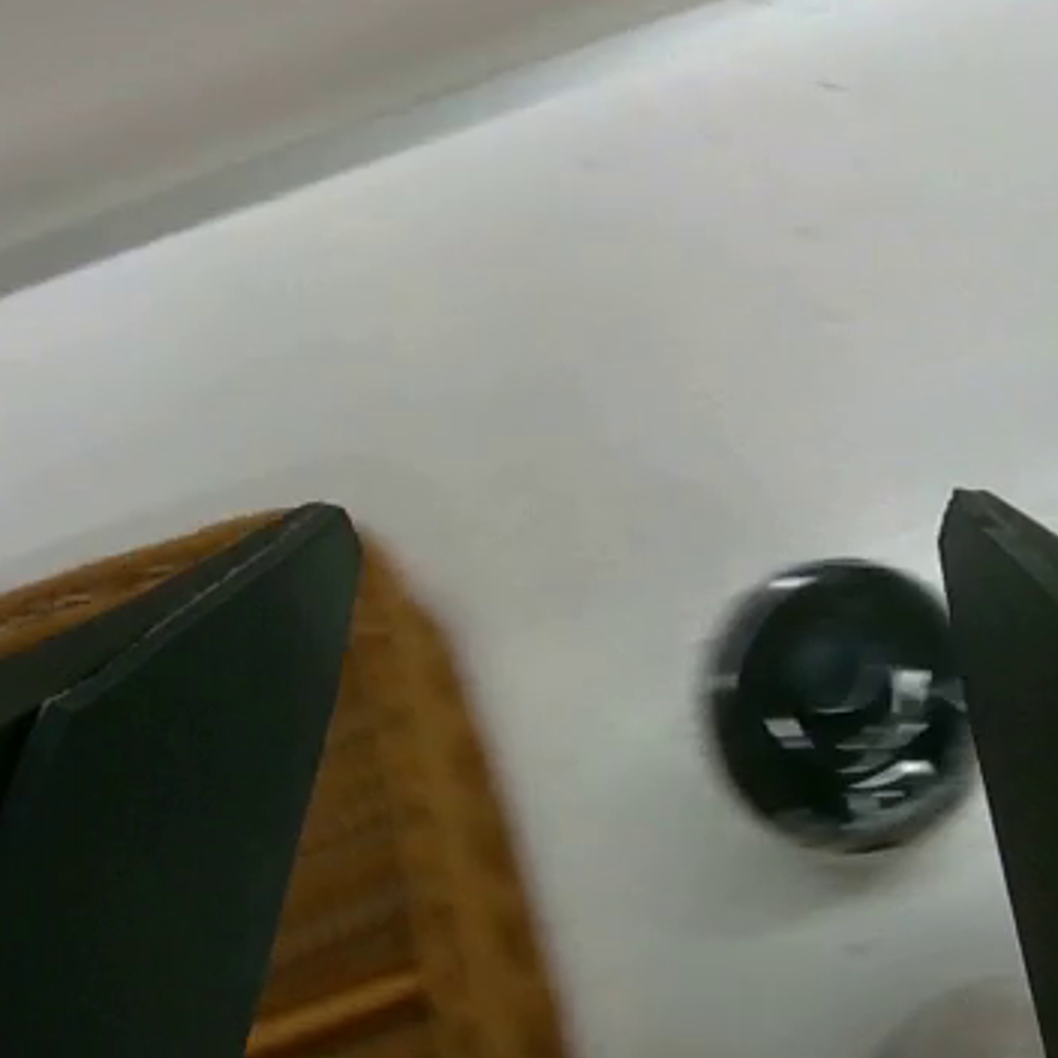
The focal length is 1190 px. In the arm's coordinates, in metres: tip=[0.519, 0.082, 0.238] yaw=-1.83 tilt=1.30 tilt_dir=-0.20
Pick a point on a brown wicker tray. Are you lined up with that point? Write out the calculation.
Brown wicker tray: pixel (410, 966)
Spot straight below the gripper: (751, 658)
Gap right in the picture ~ -0.092 m
Gap up in the picture ~ -0.058 m
Picture right, in the arm's axes = (cos(yaw), sin(yaw)) = (cos(-1.83), sin(-1.83)) = (-0.256, -0.967)
Picture up, in the arm's axes = (-sin(yaw), cos(yaw)) = (0.967, -0.256)
Move = gap right * picture right + gap up * picture up = -0.092 * (-0.256, -0.967) + (-0.058) * (0.967, -0.256) = (-0.033, 0.104) m
New position = tip + move = (0.519, 0.082) + (-0.033, 0.104) = (0.486, 0.186) m
Distance to move = sqrt((-0.033)**2 + 0.104**2) = 0.109 m
Lined up (within 0.02 m)? 0.109 >= 0.02, so no
